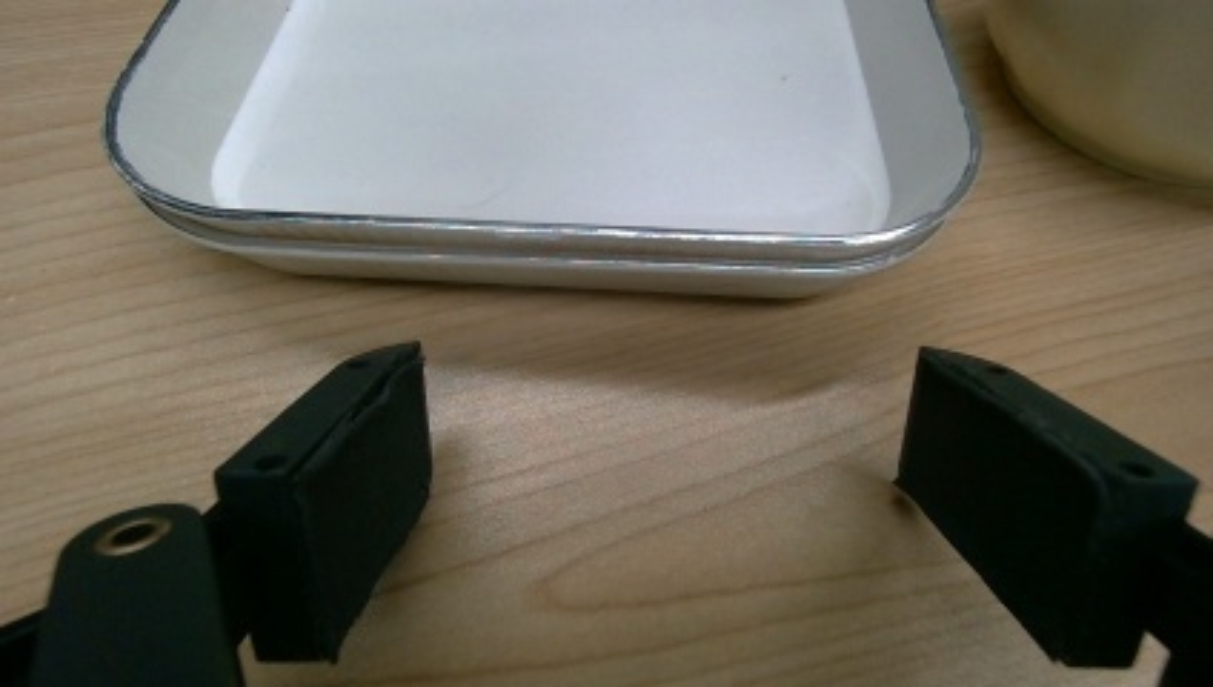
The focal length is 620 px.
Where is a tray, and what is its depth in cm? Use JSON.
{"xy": [705, 147], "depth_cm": 13.3}
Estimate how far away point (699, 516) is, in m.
0.101
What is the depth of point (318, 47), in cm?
14.4
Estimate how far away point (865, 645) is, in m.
0.093
